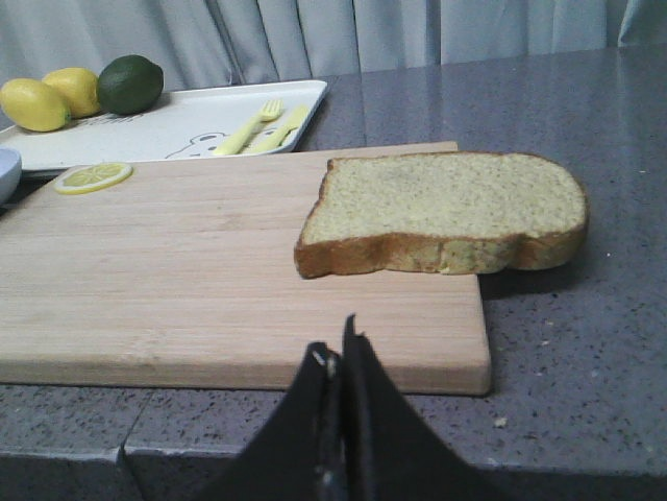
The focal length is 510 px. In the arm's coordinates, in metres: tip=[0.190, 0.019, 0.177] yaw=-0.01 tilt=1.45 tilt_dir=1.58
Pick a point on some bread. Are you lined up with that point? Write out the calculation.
Bread: at (454, 213)
Where the gripper would land if lowered vertically: below the picture
Gap right in the picture: about 0.054 m
Gap up in the picture: about 0.151 m
Picture right, in the arm's axes = (cos(yaw), sin(yaw)) = (cos(-0.01), sin(-0.01)) = (1.000, -0.010)
Picture up, in the arm's axes = (-sin(yaw), cos(yaw)) = (0.010, 1.000)
Move = gap right * picture right + gap up * picture up = 0.054 * (1.000, -0.010) + 0.151 * (0.010, 1.000) = (0.056, 0.150) m
New position = tip + move = (0.190, 0.019) + (0.056, 0.150) = (0.246, 0.169) m
Length of the move = sqrt(0.056^2 + 0.150^2) = 0.160 m
Lined up (within 0.02 m)? 0.160 >= 0.02, so no
